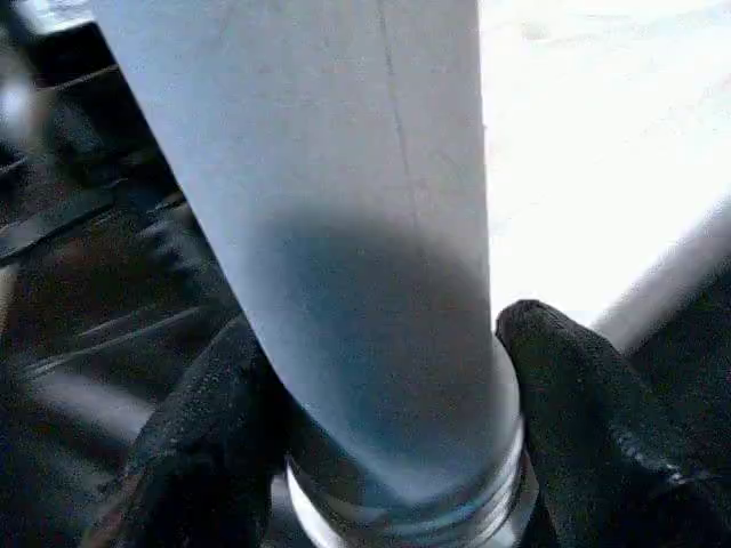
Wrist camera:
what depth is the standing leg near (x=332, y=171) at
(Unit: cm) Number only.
5.2
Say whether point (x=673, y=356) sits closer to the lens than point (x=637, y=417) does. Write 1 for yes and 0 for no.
0
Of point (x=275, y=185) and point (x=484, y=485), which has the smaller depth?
point (x=275, y=185)
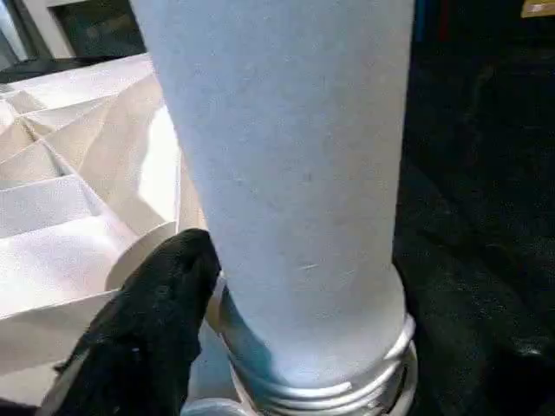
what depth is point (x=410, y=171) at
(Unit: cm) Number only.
23.9
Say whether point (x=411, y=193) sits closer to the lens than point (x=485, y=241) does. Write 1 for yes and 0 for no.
0
